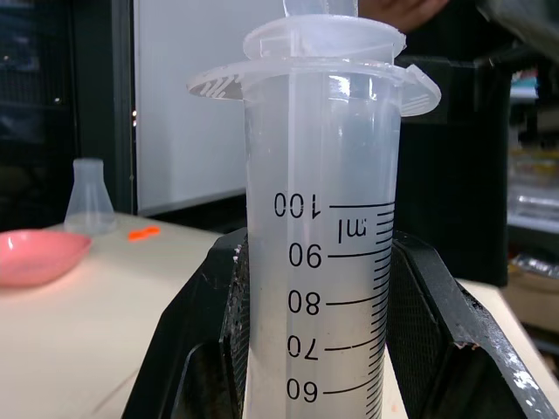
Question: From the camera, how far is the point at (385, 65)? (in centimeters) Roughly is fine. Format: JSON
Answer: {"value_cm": 7}

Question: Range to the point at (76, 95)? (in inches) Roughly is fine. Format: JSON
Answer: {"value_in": 39}

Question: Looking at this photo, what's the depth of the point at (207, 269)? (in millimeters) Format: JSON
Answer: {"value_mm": 74}

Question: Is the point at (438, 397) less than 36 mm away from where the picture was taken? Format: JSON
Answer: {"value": false}

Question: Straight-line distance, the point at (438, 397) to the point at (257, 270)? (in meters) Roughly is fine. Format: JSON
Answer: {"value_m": 0.04}

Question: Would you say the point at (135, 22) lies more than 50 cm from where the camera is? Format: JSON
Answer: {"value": true}

